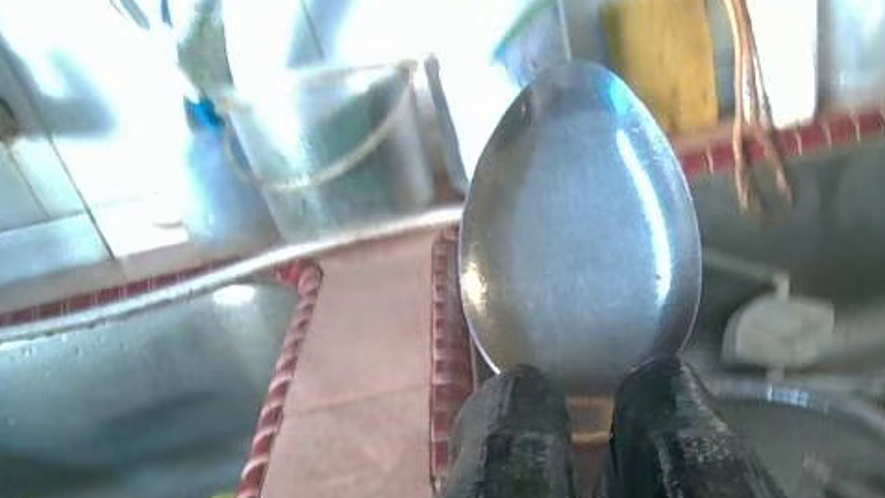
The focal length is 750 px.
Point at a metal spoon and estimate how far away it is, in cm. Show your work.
Pixel: (576, 226)
Endpoints: (461, 228), (697, 228)
Span in the image = 697 - 461 = 236 px
Physical span ≈ 3.7 cm
Depth = focal length × physical span / span in the image = 750 × 3.7 / 236 = 11.8 cm
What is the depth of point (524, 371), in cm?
10.3
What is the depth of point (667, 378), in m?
0.093
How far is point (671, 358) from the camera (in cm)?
10.5
